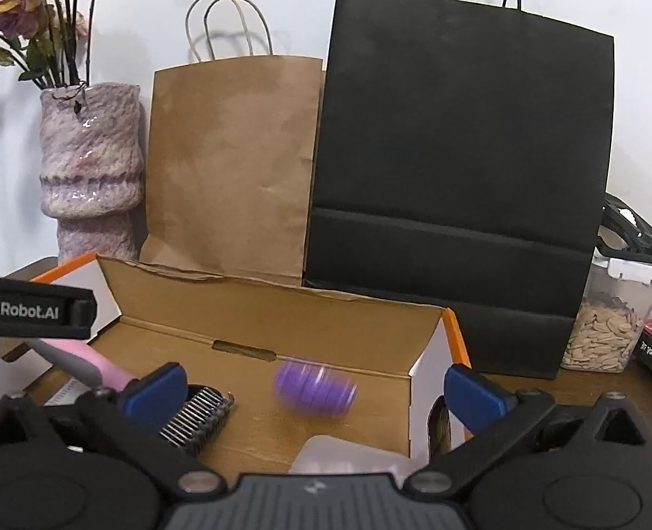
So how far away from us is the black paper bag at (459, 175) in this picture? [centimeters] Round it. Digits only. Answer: 30
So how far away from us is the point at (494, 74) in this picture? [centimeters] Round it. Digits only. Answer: 27
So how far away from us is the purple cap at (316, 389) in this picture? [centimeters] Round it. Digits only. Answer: 25
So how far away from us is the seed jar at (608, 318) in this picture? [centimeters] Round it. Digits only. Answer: 31
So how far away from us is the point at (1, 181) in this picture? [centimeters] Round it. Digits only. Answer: 52
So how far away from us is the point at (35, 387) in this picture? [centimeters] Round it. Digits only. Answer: 23
